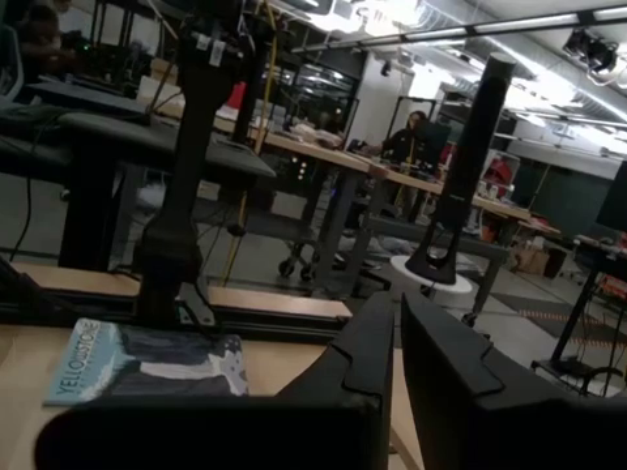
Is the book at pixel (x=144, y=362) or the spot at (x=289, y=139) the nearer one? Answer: It looks like the book at pixel (x=144, y=362) is nearer.
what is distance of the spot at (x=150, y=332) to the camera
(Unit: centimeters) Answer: The spot at (x=150, y=332) sits about 62.4 centimeters away.
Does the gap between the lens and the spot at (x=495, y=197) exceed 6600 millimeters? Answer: no
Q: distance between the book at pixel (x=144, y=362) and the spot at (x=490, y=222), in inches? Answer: Approximately 122.1 inches.
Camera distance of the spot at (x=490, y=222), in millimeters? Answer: Depth: 3204 millimeters.
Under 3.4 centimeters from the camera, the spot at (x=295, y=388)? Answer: no
